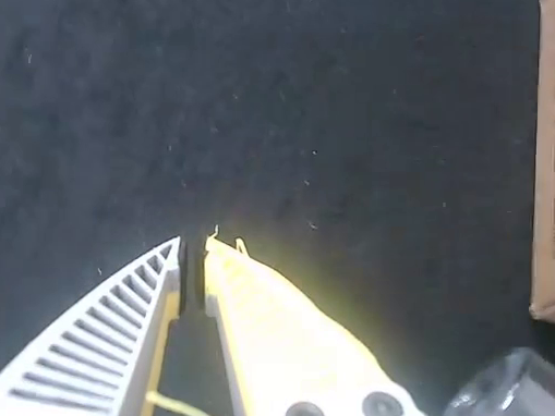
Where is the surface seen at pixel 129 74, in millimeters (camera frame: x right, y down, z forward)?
(-69, -62, 222)

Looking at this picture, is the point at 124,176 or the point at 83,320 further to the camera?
the point at 124,176

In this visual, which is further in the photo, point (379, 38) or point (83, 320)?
point (379, 38)

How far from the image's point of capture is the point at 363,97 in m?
0.216

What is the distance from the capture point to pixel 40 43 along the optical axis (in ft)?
0.776

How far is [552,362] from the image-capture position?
0.171 metres

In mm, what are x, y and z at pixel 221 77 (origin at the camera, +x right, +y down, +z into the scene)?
(-25, -59, 221)

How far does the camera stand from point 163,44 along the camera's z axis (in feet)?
0.755

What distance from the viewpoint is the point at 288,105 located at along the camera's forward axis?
0.704 feet

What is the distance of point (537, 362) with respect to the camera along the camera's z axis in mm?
168

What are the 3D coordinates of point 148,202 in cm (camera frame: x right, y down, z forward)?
(-5.2, -0.2, 19.5)

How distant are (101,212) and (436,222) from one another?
0.424 feet

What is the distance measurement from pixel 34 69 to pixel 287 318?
19.3 centimetres

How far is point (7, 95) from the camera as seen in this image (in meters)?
0.218

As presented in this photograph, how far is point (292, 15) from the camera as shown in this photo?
0.778ft

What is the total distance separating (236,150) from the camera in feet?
0.671

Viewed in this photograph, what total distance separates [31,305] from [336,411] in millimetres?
141

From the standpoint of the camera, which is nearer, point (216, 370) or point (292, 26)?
point (216, 370)

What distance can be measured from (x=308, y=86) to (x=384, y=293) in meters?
0.095

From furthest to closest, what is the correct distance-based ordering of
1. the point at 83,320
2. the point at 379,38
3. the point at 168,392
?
the point at 379,38 → the point at 168,392 → the point at 83,320

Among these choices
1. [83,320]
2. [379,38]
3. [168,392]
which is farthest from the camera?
[379,38]

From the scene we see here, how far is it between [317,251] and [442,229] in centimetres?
4.7

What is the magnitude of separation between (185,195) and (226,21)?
0.096 meters
